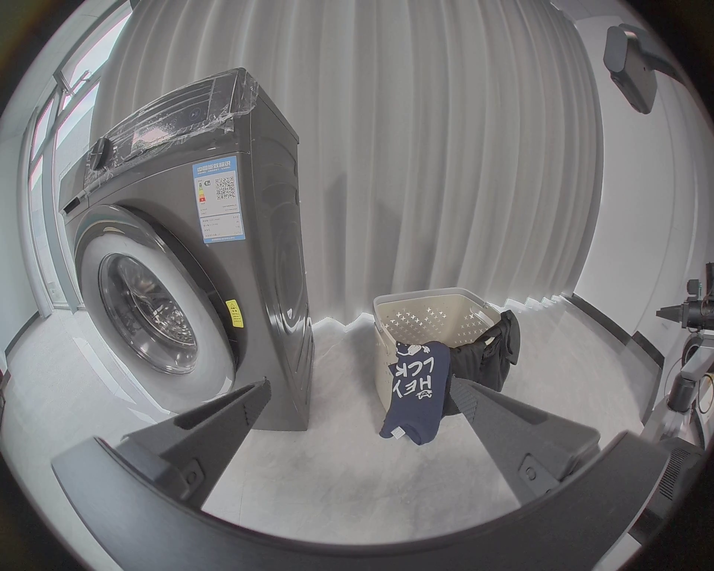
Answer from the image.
**Question:** Let me know the depth of the spot at (391,444). I need it in metres. Round it.
**Answer:** Roughly 0.49 m

**Question:** Let me know the depth of the basket seen at (434,315). I need it in metres. Round it.
**Answer:** Roughly 0.69 m

**Question:** Let me know the depth of the spot at (230,253). I need it in metres. Round it.
**Answer:** Roughly 0.24 m

**Question:** Let me know the depth of the spot at (408,374). I need it in metres. Round it.
**Answer:** Roughly 0.38 m

**Question:** Let me know the depth of the spot at (373,462). I need it in metres. Round it.
**Answer:** Roughly 0.44 m

**Question:** Let me know the depth of the spot at (286,199). I need it in metres. Round it.
**Answer:** Roughly 0.41 m

